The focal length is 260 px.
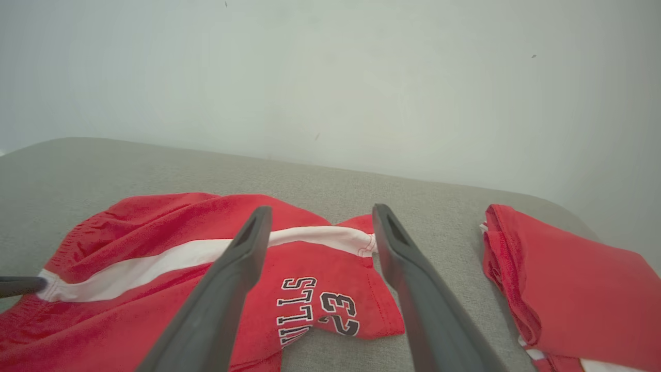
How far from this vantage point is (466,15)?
1.363 ft

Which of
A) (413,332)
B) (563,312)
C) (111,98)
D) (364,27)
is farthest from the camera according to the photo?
(111,98)

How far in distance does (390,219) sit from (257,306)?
0.433 feet

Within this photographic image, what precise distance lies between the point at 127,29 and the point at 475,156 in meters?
0.79

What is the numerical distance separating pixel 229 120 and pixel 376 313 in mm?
560

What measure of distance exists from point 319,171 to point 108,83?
0.60 meters

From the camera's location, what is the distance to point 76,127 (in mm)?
687

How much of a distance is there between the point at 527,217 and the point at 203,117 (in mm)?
657

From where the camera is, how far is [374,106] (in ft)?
1.72

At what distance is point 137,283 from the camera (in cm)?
20.1

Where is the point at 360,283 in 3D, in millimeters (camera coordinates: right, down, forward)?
(27, 68, 225)

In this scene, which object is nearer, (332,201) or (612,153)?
(332,201)

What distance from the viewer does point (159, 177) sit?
36.5 cm

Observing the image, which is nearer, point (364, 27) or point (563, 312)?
point (563, 312)

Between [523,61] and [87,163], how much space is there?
750mm

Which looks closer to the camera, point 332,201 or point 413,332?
point 413,332

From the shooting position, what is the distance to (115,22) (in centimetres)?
52.0

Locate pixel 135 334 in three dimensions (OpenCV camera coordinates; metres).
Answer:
(-0.133, 0.087, 0.170)

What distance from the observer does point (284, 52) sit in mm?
499

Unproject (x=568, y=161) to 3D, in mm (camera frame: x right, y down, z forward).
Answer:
(491, -93, 507)

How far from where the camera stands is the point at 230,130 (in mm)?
611

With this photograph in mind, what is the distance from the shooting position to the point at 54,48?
57.0cm

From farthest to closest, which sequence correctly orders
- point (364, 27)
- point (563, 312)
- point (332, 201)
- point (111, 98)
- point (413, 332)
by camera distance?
point (111, 98), point (364, 27), point (332, 201), point (563, 312), point (413, 332)
